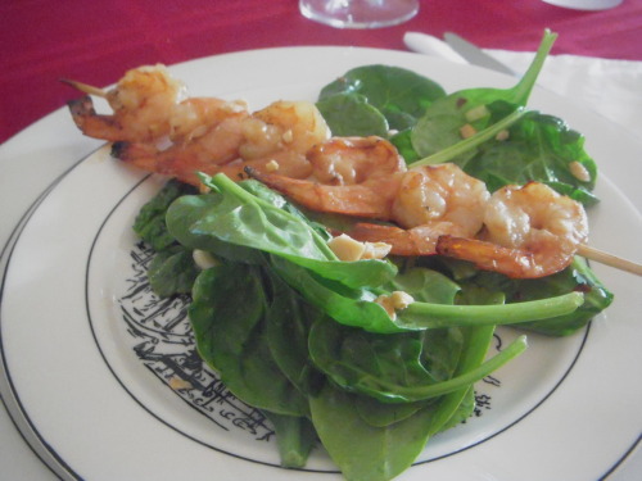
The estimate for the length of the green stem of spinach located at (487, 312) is 5.8 centimeters.
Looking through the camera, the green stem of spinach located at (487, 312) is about 29.6 centimeters away.
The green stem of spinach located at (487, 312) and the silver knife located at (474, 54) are 22.1 centimeters apart.
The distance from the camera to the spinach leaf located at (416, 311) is 29.4 centimeters.
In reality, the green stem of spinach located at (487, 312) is 0.6 centimeters wide.
